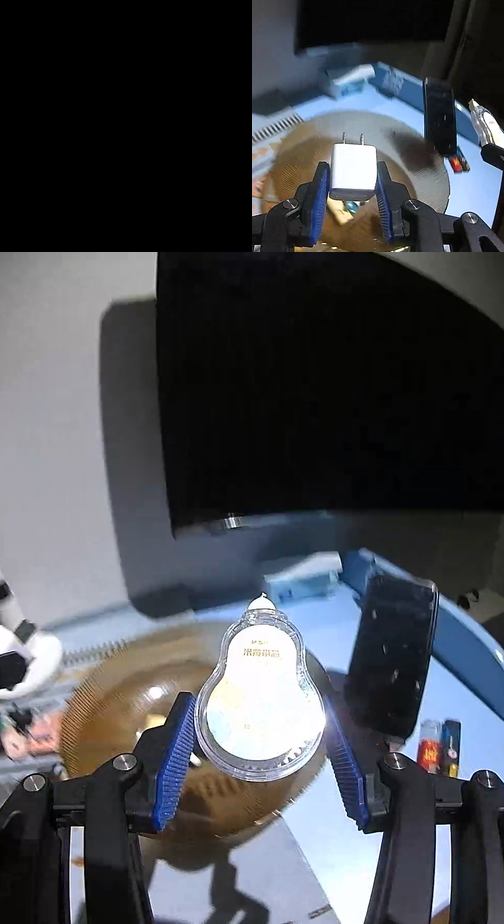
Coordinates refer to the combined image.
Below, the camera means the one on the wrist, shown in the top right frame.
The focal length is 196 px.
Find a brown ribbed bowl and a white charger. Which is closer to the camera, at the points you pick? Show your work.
Brown ribbed bowl: at (302, 147), depth ~ 32.3 cm
White charger: at (353, 171), depth ~ 10.7 cm
Compare the depths: 10.7 < 32.3
Answer: white charger
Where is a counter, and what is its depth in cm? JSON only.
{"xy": [473, 184], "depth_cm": 36.0}
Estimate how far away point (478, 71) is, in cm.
164.3
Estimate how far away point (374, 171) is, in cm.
10.8
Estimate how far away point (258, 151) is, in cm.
35.1
